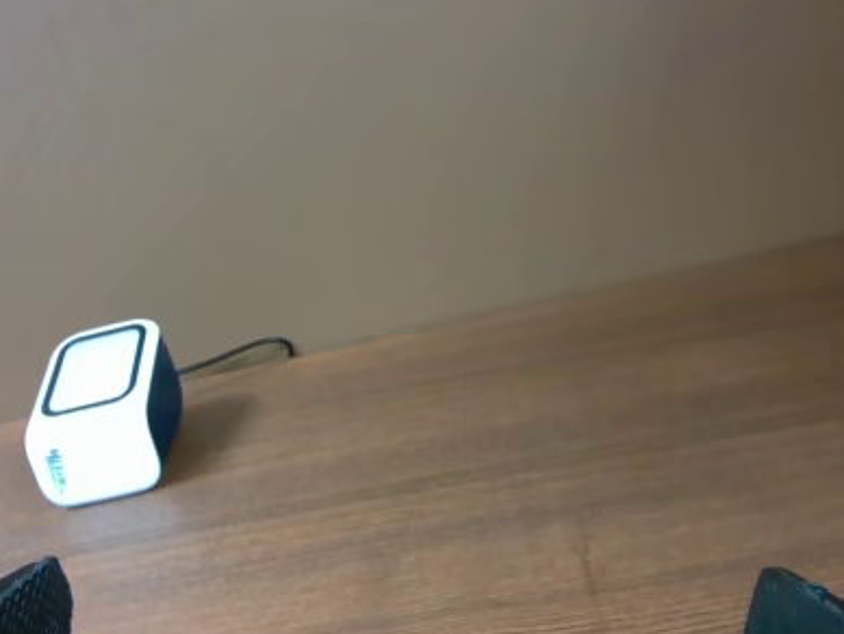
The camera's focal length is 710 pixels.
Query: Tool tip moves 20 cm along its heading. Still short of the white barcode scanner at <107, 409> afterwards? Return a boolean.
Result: true
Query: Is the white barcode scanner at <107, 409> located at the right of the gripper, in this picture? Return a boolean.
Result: false
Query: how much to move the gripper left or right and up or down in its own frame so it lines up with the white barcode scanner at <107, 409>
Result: left 20.9 cm and down 17.2 cm
